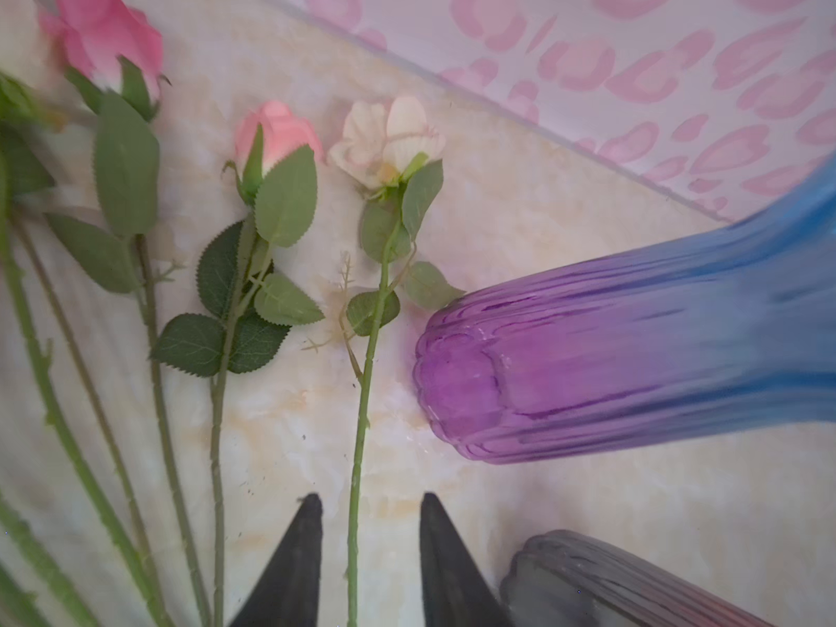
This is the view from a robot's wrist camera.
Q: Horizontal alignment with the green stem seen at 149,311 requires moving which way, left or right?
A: left
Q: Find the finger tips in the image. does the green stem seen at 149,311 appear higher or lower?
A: higher
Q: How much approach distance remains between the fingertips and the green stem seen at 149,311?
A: 11.5 centimeters
